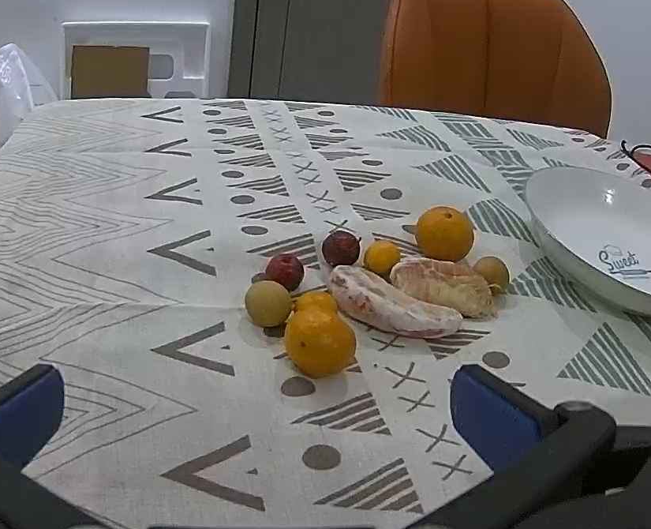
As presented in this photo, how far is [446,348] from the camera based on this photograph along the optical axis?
0.35 metres

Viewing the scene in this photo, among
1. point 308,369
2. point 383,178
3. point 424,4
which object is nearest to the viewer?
point 308,369

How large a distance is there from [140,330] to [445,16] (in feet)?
2.49

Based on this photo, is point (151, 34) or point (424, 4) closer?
point (424, 4)

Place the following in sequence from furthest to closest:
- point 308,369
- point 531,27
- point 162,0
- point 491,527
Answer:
point 162,0 → point 531,27 → point 308,369 → point 491,527

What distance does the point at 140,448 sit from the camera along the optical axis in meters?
0.25

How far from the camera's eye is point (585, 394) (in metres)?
0.33

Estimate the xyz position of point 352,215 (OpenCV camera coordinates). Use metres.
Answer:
(0.020, -0.037, 0.444)

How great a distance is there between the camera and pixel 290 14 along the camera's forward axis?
170.3 cm

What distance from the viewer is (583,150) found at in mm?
663

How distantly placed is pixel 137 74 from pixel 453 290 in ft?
5.13

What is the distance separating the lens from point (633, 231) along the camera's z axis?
49.5 centimetres

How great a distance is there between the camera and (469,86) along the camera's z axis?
0.94 meters

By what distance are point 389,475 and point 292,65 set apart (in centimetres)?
170.6

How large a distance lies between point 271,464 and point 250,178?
0.910ft

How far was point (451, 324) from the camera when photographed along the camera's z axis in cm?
34.8

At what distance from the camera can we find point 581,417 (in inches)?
3.61

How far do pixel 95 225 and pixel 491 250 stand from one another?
29.5 cm

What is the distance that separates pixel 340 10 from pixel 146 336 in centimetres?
164.5

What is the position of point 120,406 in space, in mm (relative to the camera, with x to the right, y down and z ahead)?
(-98, 70, 267)

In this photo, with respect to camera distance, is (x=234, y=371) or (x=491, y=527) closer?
(x=491, y=527)

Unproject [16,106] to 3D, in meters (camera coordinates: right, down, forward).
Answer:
(-0.860, -0.441, 1.440)
